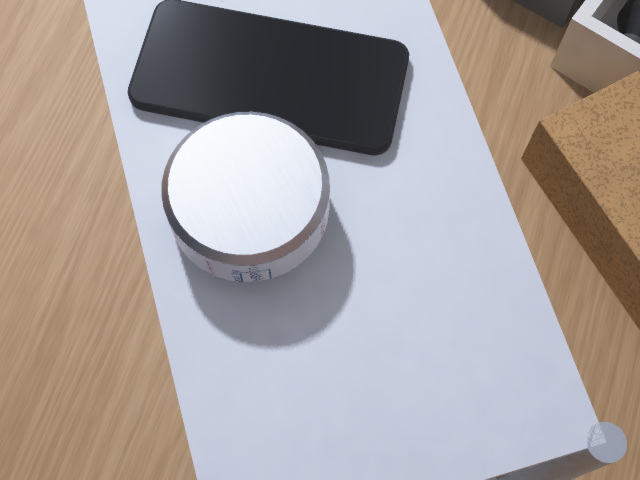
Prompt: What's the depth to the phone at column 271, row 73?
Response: 500 mm

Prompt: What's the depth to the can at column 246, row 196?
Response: 444 mm

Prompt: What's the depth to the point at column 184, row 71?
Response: 500 mm

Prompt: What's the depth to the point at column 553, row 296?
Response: 749 mm

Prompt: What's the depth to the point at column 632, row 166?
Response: 715 mm

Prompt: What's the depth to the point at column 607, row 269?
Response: 741 mm

